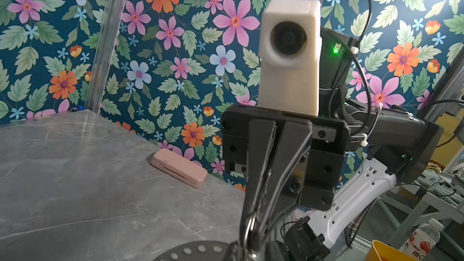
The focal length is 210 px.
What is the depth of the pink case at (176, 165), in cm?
61.2
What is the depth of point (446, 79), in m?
0.62
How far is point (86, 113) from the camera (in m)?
0.70
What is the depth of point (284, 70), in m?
0.15
